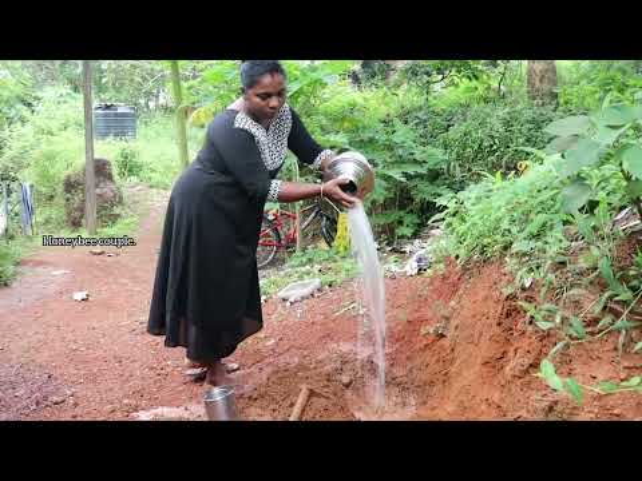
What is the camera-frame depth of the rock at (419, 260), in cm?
310.4
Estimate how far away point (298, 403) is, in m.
2.074
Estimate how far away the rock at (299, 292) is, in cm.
344.9
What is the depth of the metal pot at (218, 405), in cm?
197.5
